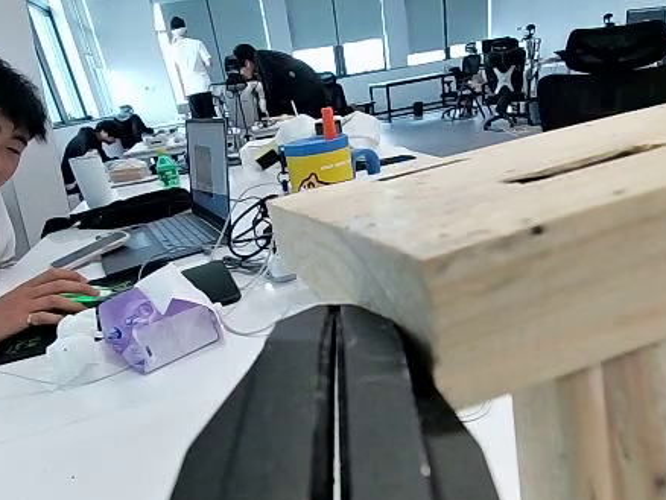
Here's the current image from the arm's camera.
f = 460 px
What's the length of the vector from the point at (542,289) to the point at (403,297)?
A: 1 inch B: 2 inches
=> A: 1 inch
The point at (613,307) to the point at (91,374), how far?
A: 23 inches B: 11 inches
=> A: 23 inches
What distance separates the point at (91,374) from the camera?
A: 21 inches B: 12 inches
=> A: 21 inches
Length of the straight line joining the point at (622,218) and the point at (256,315)?
A: 22 inches B: 8 inches C: 14 inches D: 5 inches
=> A: 22 inches
What's the z-distance of the point at (256,315) from the camera?
A: 12 inches B: 24 inches
=> B: 24 inches
